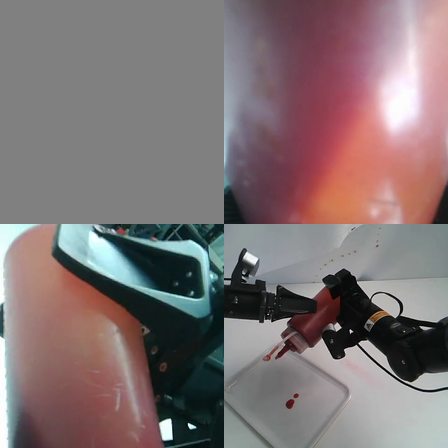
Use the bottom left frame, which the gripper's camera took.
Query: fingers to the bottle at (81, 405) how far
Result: 0.9 inches
